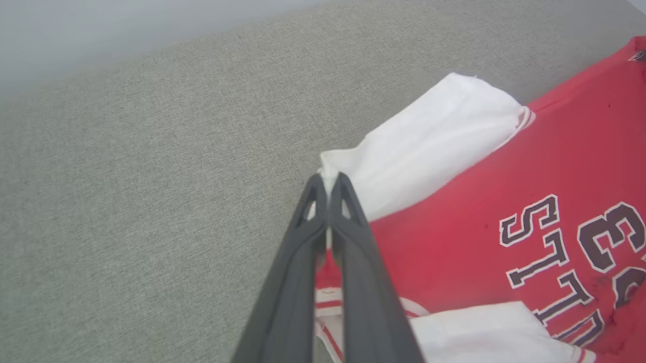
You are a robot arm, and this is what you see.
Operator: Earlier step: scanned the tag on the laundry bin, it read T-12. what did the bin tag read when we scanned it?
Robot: T-12
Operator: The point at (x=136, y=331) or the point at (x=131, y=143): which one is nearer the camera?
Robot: the point at (x=136, y=331)
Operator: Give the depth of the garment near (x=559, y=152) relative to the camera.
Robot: approximately 26.2 centimetres
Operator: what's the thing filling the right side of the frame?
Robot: a red and white garment
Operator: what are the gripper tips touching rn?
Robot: white fabric
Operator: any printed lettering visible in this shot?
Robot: Yes, there's dark lettering with white outlines.
